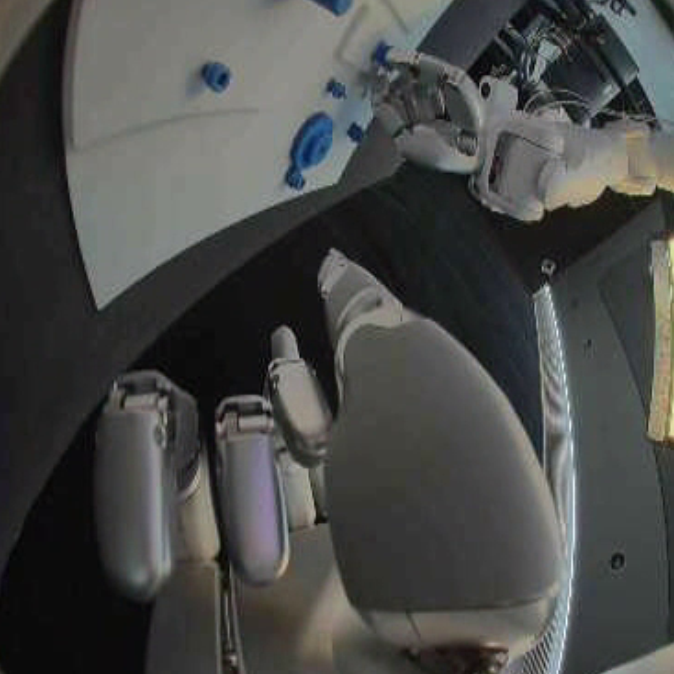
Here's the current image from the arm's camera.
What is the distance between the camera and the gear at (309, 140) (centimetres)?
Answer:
Approx. 24.9 centimetres.
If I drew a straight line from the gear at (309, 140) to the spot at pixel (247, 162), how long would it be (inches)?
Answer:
Approx. 3.2 inches.
